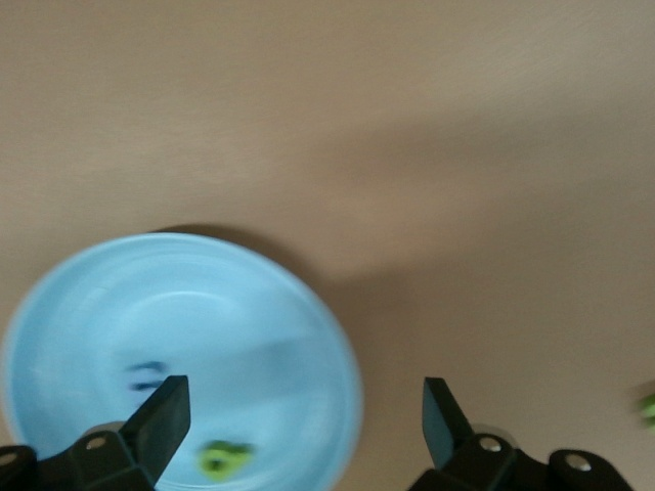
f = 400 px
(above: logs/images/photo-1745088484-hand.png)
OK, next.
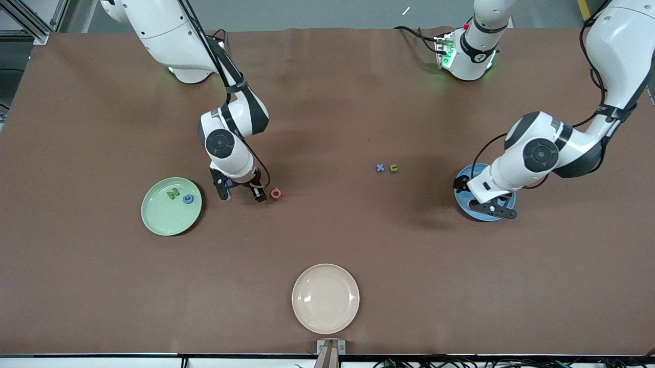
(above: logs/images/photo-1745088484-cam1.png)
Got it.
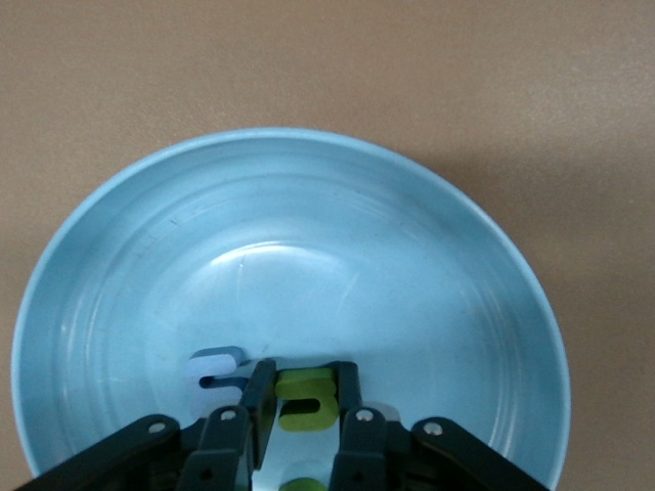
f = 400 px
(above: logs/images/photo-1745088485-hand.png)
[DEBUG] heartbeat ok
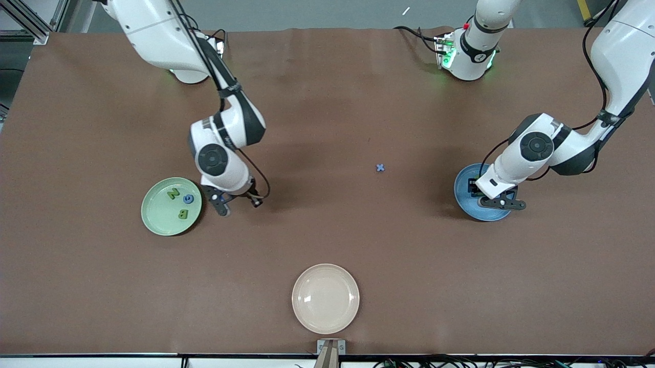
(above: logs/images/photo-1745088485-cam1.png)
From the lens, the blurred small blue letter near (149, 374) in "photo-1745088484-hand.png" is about 0.244 metres away.
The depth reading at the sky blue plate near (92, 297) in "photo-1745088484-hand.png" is 0.229 metres.
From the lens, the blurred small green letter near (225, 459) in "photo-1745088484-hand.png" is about 0.250 metres away.
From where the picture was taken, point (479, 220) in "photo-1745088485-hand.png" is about 0.123 metres away.
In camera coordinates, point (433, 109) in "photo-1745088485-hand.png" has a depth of 0.146 metres.
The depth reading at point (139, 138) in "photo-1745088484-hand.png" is 0.218 metres.
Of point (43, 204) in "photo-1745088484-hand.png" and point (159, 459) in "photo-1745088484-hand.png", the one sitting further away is point (43, 204) in "photo-1745088484-hand.png".
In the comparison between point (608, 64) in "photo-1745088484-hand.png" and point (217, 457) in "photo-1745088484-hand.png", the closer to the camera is point (608, 64) in "photo-1745088484-hand.png".
